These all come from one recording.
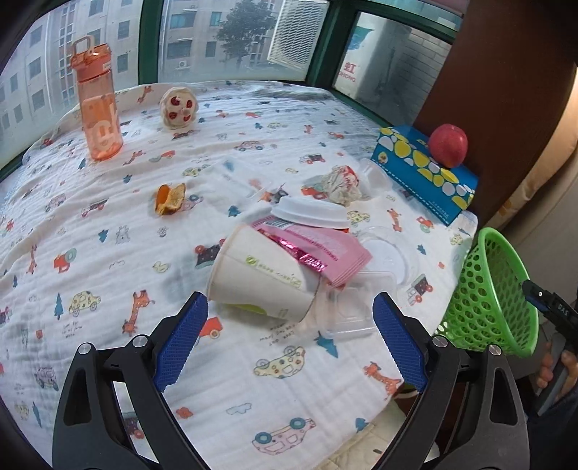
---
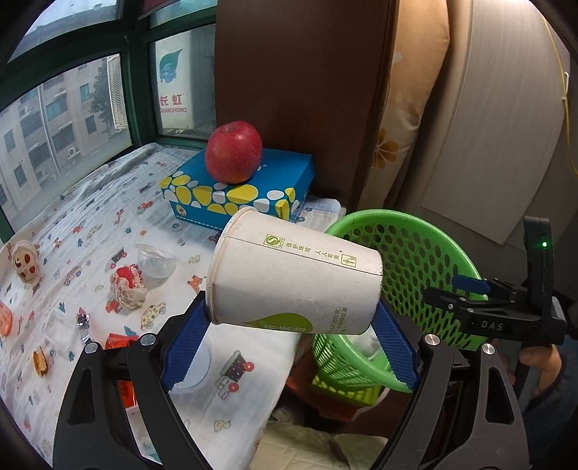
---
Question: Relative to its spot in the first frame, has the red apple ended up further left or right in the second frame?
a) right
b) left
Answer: b

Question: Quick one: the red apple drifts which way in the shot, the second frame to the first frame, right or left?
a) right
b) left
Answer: a

